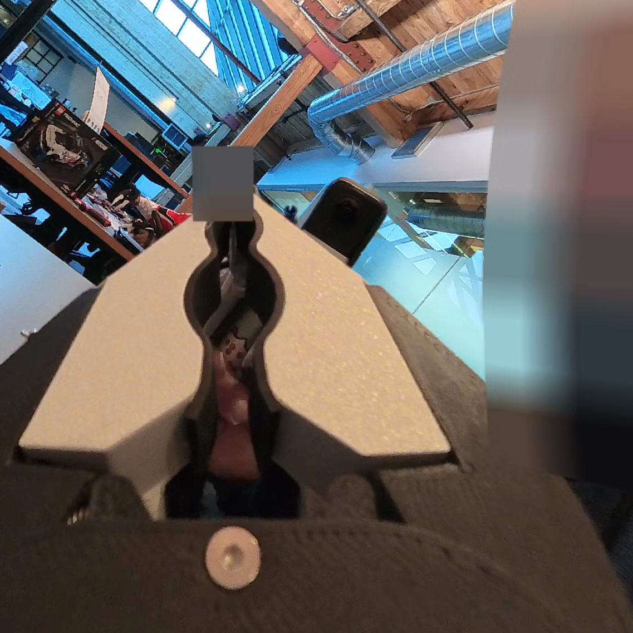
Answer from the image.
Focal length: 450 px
Given the spot at 439,37 and the spot at 309,227, the farther one from the lens is the spot at 439,37.
The spot at 437,632 is at a depth of 52 millimetres.
The Euclidean distance from the spot at 488,49 to the spot at 358,465 measures 2842 millimetres.
The camera is separated from the spot at 464,270 by 2959 millimetres.
The vector from the spot at 406,504 to the spot at 464,270 has a length of 3038 millimetres.
The direct distance between the spot at 309,227 and the spot at 439,37 works out to 2934 millimetres.
Of the spot at 358,465 and the spot at 488,49, the one in front from the camera's view is the spot at 358,465.
